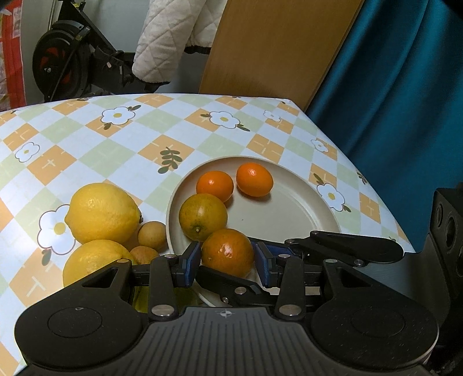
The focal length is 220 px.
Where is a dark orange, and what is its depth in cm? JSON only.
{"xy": [216, 183], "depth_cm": 21.3}
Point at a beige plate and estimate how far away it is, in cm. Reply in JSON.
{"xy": [293, 210], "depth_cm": 25.8}
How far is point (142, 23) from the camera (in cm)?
82.0
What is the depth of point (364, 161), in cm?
48.2
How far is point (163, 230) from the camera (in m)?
0.177
